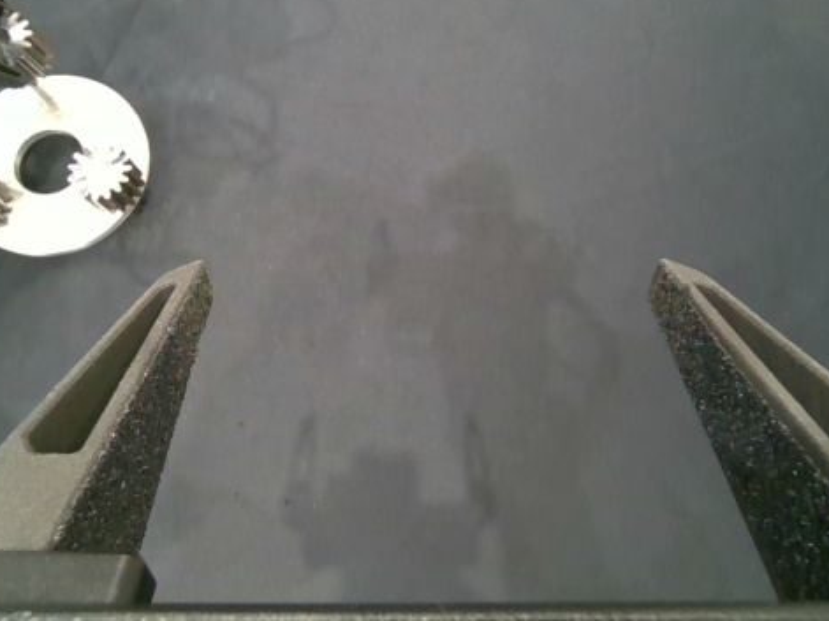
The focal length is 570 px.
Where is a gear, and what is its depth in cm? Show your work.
Pixel: (106, 175)
Endpoints: (85, 199), (127, 157)
Apparent size = sqrt((127 - 85)**2 + (199 - 157)**2) = 59 px
Physical size ~ 4.0 cm
Distance from the camera = focal length * physical size / apparent size = 570 * 4.0 / 59 = 38.6 cm
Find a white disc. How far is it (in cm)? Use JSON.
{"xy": [58, 224], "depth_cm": 39.9}
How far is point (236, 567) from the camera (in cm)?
35.6
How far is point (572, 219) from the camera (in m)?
0.410
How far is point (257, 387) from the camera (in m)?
0.382
